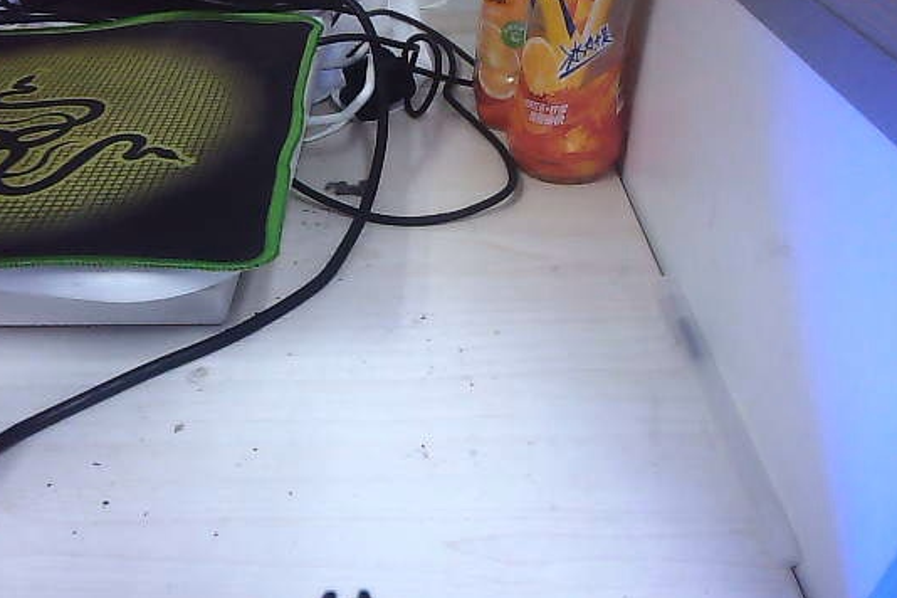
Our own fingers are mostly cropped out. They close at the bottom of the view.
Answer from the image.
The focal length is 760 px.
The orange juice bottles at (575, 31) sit 38.8 centimetres from the camera.
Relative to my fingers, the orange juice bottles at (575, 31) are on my right.
